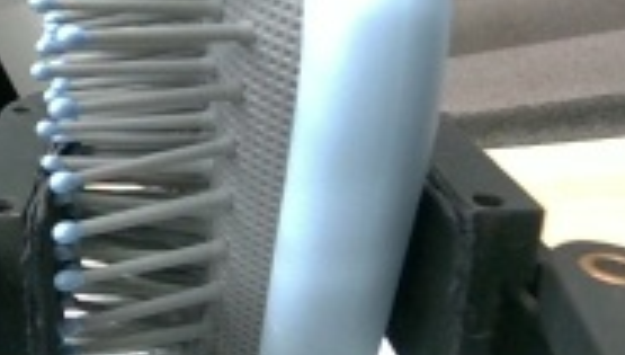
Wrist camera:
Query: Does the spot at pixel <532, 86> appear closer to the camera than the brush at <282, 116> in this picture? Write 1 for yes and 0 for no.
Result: 0
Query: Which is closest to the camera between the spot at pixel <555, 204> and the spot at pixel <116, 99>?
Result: The spot at pixel <116, 99>.
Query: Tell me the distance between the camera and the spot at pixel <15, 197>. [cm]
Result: ~7.7 cm.
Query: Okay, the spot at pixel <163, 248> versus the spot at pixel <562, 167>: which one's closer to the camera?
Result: The spot at pixel <163, 248>.
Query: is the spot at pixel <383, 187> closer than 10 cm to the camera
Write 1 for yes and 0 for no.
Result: 1
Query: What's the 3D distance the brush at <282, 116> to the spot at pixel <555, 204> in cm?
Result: ~31.2 cm.
